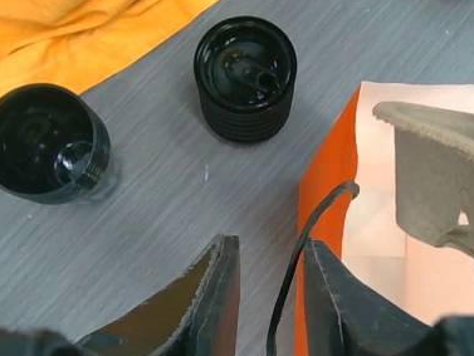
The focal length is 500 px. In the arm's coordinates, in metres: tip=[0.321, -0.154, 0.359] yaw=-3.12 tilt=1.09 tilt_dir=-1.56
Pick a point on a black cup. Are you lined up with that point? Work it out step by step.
Black cup: at (43, 142)
Spot straight below the gripper: (259, 280)
Offset right in the picture ≈ -0.193 m
Offset up in the picture ≈ 0.117 m
Picture right, in the arm's axes = (cos(yaw), sin(yaw)) = (cos(-3.12), sin(-3.12)) = (-1.000, -0.022)
Picture up, in the arm's axes = (-sin(yaw), cos(yaw)) = (0.022, -1.000)
Move = offset right · picture right + offset up · picture up = -0.193 · (-1.000, -0.022) + 0.117 · (0.022, -1.000) = (0.196, -0.113) m
Goal = tip + move = (0.321, -0.154) + (0.196, -0.113) = (0.517, -0.267) m
Distance to move = √(0.196² + (-0.113)²) = 0.226 m
Lined up (within 0.02 m)? 0.226 ≥ 0.02, so no
